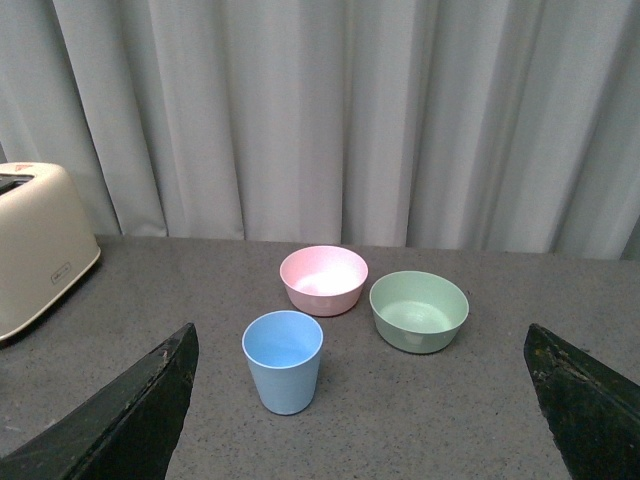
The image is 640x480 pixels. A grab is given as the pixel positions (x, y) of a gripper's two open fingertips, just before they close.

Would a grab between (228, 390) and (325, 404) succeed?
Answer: No

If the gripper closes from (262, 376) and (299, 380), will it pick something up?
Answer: No

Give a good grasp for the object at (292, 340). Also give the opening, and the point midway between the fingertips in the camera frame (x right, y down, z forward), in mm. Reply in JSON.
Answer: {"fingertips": [[238, 362], [329, 353]], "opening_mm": 90, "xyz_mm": [-36, 112, 393]}

